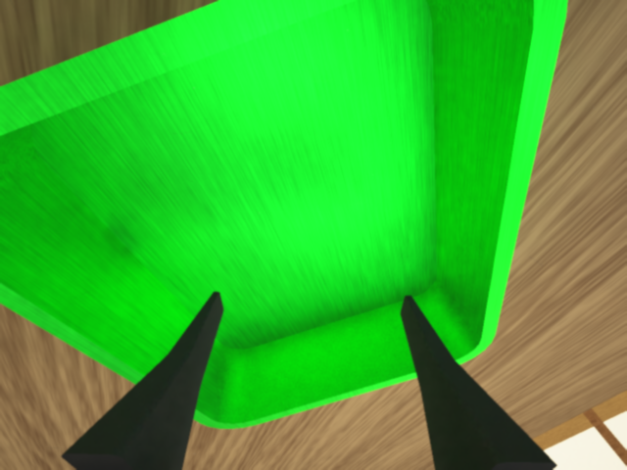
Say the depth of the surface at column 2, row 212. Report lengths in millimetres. It's 97 mm away.
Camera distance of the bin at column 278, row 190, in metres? I'd say 0.143 m.
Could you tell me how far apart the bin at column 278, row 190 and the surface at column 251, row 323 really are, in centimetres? Estimated: 11.0 cm.
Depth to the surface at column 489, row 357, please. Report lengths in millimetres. The surface at column 489, row 357 sits about 309 mm away.
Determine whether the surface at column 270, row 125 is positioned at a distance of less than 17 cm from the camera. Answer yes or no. Yes
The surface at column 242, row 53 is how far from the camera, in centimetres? Approximately 10.6 cm.
